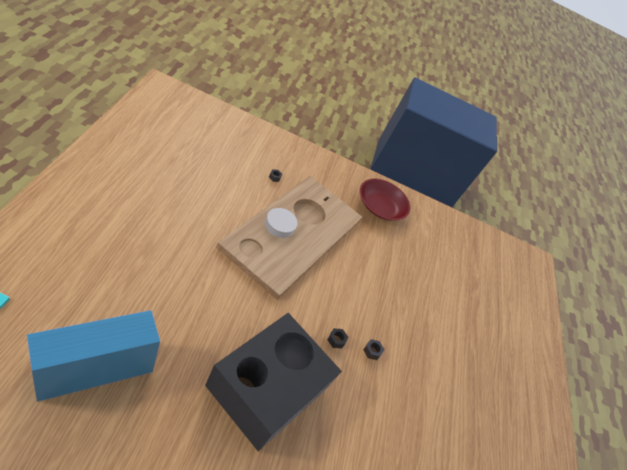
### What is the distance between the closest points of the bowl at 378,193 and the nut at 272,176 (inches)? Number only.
4.4

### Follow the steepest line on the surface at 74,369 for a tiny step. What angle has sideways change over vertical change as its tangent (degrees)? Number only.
0

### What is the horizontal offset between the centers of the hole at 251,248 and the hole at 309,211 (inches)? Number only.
4.3

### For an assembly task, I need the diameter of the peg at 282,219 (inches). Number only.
1.5

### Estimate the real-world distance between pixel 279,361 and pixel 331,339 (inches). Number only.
3.4

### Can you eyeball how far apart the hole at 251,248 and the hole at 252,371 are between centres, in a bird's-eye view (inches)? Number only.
6.7

